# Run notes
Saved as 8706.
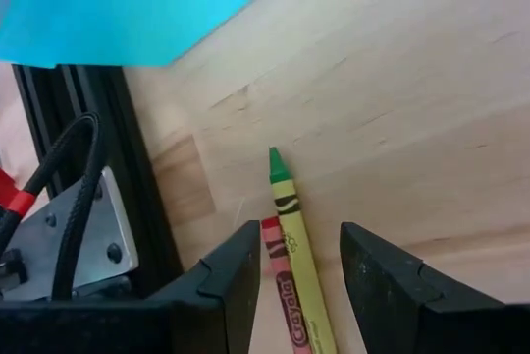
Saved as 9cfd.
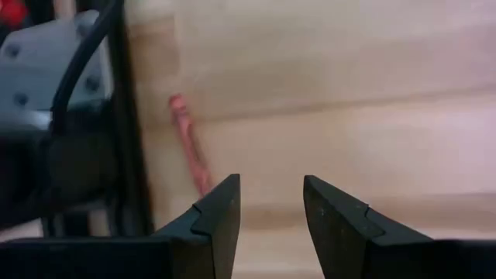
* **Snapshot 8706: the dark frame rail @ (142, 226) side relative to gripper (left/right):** left
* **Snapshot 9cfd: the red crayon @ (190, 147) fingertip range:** 7.3 cm
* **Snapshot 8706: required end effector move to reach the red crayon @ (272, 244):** 1.0 cm left / 1.0 cm down / 1.0 cm forward
